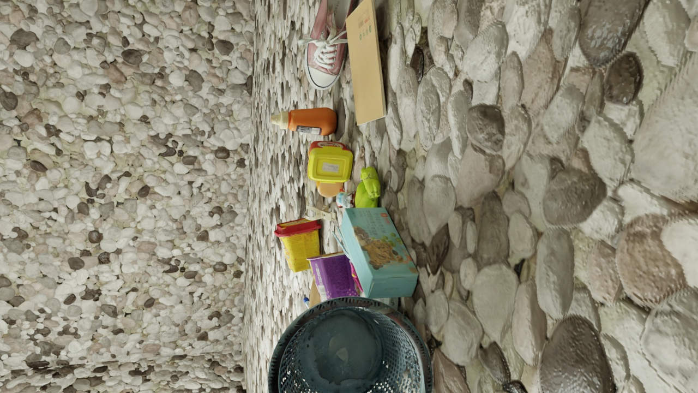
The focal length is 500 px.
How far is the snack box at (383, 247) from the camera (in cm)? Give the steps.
Edges: (356, 207), (396, 297)
Physical size across the line of sight ≈ 15.7 cm
Size in pixels = √((396 - 356)² + (297 - 207)²) = 98 px
Depth = focal length × physical size / size in pixels = 500 × 15.7 / 98 = 80.1 cm
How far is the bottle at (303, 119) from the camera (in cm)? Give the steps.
Edges: (270, 121), (337, 121)
Physical size across the line of sight ≈ 15.4 cm
Size in pixels = 337 - 270 = 67 px
Depth = focal length × physical size / size in pixels = 500 × 15.4 / 67 = 114.9 cm
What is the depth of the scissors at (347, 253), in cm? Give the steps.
Edges: (334, 226), (362, 295)
Physical size across the line of sight ≈ 13.1 cm
Size in pixels = √((362 - 334)² + (295 - 226)²) = 74 px
Depth = focal length × physical size / size in pixels = 500 × 13.1 / 74 = 88.5 cm
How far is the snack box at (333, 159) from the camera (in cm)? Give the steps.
Edges: (307, 162), (353, 162)
Physical size across the line of sight ≈ 9.6 cm
Size in pixels = 353 - 307 = 46 px
Depth = focal length × physical size / size in pixels = 500 × 9.6 / 46 = 104.3 cm
